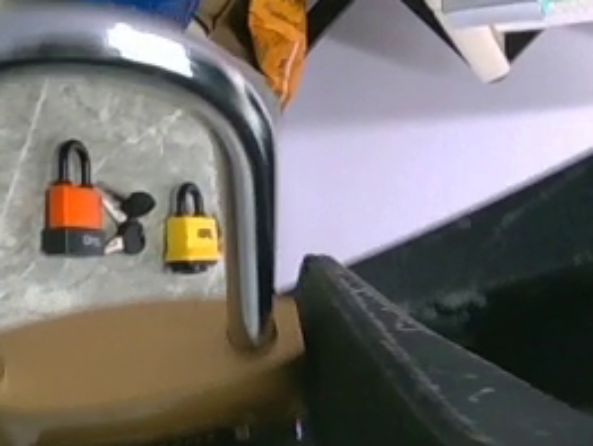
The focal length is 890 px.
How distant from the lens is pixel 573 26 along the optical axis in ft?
2.844

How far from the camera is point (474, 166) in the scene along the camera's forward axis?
89.6 cm

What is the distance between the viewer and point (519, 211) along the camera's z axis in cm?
16.9

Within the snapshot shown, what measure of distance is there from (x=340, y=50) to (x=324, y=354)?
32.74 inches

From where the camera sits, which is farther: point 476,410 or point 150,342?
point 150,342

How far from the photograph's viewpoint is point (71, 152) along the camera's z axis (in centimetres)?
54.5

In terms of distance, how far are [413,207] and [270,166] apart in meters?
0.813

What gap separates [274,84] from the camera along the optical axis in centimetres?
76.6

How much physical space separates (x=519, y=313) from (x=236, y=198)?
0.073m

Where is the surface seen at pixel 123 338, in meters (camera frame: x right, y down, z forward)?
(-0.029, 0.019, 0.145)

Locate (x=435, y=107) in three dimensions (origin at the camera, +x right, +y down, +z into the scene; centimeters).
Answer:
(13.6, -11.6, 90.6)

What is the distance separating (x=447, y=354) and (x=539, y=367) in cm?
6.3

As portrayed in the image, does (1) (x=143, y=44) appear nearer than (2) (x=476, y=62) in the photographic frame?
Yes

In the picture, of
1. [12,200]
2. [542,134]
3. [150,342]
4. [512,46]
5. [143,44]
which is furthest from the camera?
[542,134]

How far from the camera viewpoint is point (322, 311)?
13.2 cm

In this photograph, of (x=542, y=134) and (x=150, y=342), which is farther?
(x=542, y=134)

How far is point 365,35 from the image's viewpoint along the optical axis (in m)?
0.929

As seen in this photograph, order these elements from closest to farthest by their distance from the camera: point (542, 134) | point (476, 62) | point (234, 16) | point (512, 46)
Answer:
point (234, 16) < point (476, 62) < point (512, 46) < point (542, 134)

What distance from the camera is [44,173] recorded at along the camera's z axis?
52.4 cm

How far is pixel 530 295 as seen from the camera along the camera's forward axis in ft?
0.538

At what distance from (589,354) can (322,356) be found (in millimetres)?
51

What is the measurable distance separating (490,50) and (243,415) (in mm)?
616

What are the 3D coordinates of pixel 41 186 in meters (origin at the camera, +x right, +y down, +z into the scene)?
(-0.154, -0.022, 0.521)
